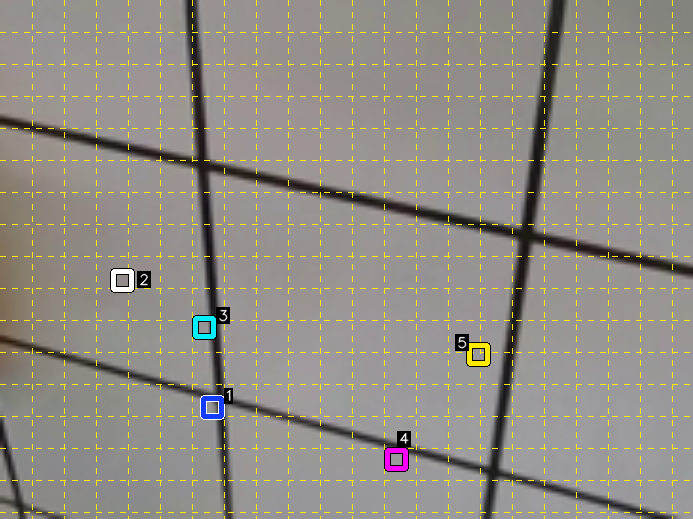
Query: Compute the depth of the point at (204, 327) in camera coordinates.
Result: Around 360 millimetres
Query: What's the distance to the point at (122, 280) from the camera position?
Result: Around 360 millimetres
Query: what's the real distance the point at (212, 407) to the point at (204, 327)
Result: Around 38 millimetres
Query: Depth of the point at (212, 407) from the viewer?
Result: Around 383 millimetres
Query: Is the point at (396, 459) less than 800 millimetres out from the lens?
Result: Yes
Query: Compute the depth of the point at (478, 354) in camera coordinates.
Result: Around 325 millimetres
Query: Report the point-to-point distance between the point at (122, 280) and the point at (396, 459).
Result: Around 112 millimetres
